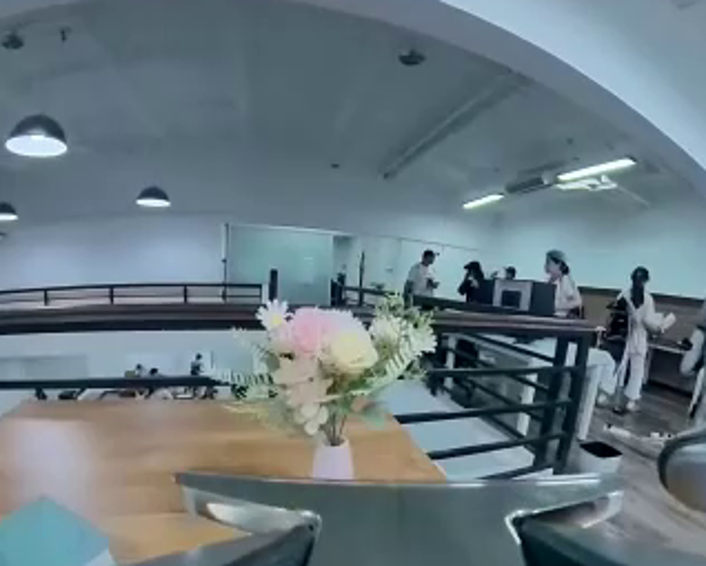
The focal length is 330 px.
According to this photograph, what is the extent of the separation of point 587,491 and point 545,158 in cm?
533.2

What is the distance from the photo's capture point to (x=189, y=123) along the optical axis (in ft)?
14.305

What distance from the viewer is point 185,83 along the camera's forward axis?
3508mm

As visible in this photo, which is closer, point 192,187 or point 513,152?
point 513,152

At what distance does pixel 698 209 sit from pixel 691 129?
2569 mm

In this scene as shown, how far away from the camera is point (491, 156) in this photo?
4.637 meters

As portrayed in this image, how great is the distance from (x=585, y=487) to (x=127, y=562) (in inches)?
18.51

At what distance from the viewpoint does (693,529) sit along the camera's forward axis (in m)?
0.834

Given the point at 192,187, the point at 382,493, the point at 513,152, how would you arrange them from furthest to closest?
the point at 192,187 → the point at 513,152 → the point at 382,493

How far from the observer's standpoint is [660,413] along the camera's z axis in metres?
2.404

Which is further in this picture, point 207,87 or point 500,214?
point 500,214

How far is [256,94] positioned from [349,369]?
435.5 cm

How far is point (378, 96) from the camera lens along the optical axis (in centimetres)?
375.4

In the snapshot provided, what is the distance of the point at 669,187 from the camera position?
333.6 centimetres

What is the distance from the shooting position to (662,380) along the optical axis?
307.7 cm

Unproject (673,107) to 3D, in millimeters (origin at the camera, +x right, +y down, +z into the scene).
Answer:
(1840, -1209, 1453)

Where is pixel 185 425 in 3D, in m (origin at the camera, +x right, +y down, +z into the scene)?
(-0.375, 0.290, 0.664)
